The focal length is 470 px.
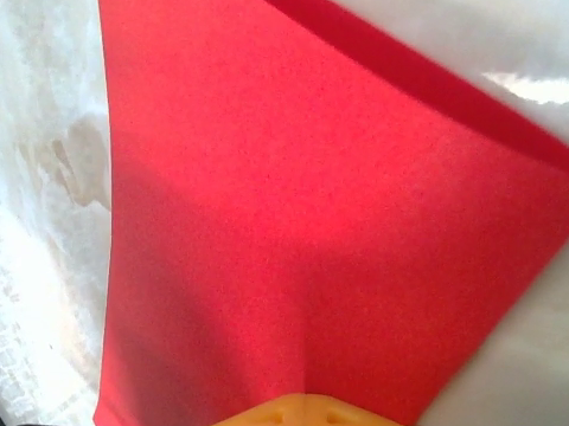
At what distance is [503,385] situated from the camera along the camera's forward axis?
0.196 ft

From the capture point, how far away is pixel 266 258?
89 millimetres

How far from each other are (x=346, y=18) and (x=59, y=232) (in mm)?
144

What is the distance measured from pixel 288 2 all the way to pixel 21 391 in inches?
12.75

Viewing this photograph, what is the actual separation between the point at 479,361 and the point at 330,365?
29 mm

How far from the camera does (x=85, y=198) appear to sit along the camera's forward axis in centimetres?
14.6

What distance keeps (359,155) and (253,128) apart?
23 millimetres

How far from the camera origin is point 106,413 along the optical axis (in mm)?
182

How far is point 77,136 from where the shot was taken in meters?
0.14

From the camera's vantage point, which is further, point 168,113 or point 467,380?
point 168,113

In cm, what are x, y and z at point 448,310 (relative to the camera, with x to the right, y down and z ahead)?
(2.3, 1.4, 6.3)

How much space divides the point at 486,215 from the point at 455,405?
30 mm

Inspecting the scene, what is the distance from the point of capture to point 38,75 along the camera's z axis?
0.15 meters

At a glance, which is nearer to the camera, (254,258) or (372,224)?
(372,224)

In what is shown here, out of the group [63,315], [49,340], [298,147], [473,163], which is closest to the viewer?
[473,163]

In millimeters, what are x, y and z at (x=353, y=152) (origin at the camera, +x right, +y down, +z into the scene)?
(10, -9, 68)

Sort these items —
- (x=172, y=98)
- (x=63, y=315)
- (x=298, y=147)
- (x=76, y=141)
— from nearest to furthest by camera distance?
(x=298, y=147) → (x=172, y=98) → (x=76, y=141) → (x=63, y=315)

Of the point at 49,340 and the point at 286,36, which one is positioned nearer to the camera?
the point at 286,36

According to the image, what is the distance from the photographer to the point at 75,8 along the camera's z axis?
4.76 inches

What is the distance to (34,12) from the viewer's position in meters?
0.14

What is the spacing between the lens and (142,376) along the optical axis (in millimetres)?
145

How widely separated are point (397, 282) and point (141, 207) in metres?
0.07

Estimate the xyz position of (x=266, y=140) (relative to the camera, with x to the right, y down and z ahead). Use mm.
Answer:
(-3, -12, 81)
